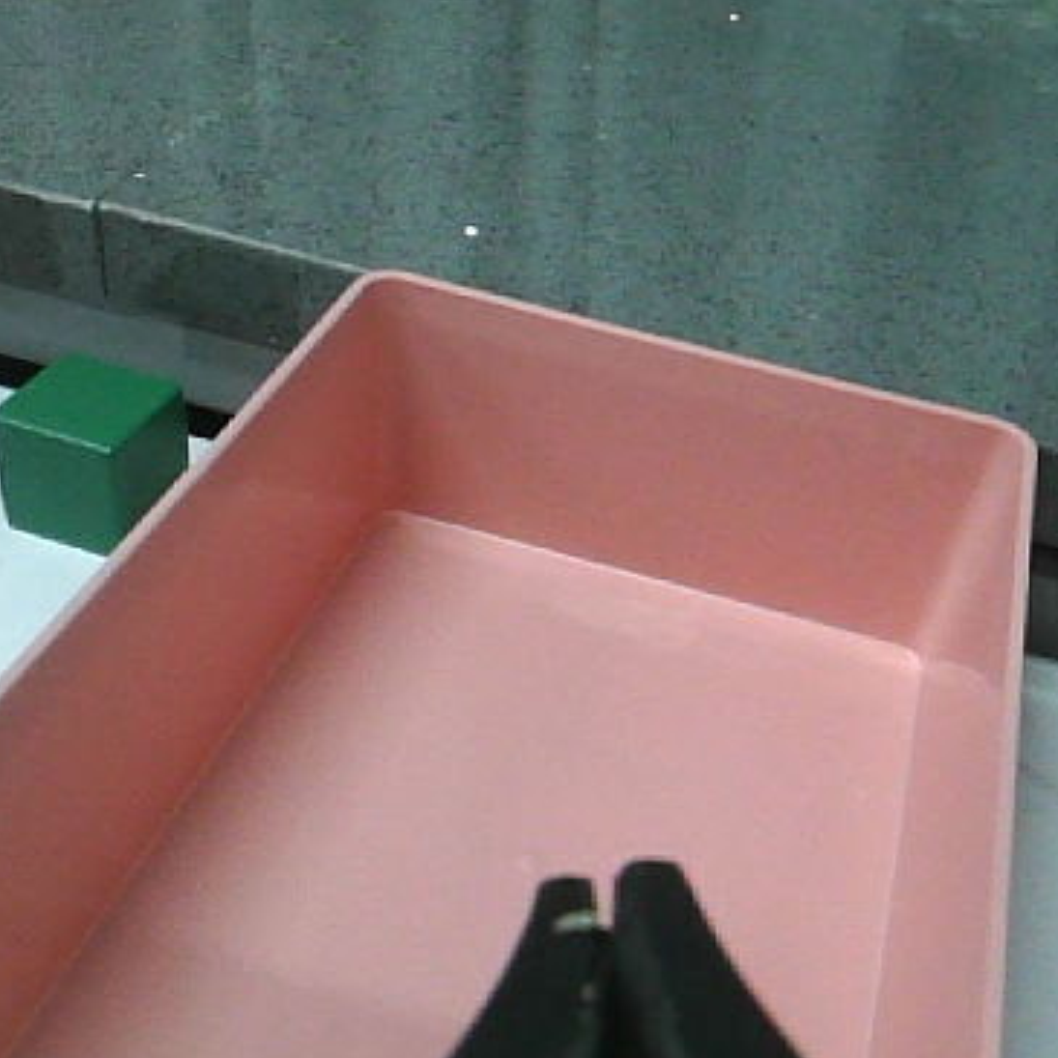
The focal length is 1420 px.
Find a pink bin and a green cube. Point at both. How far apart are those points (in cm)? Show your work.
Pink bin: pixel (520, 595), depth ≈ 53.0 cm
Green cube: pixel (88, 442), depth ≈ 50.0 cm
Gap in the image plane ≈ 15.8 cm
Depth gap = 53.0 - 50.0 = 3.0 cm
Straight-line distance = √(gap in the image plane² + depth gap²) = √(15.8² + 3.0²) = 16.1 cm
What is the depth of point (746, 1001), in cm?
9.1
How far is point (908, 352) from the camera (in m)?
0.530
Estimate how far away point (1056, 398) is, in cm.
51.7
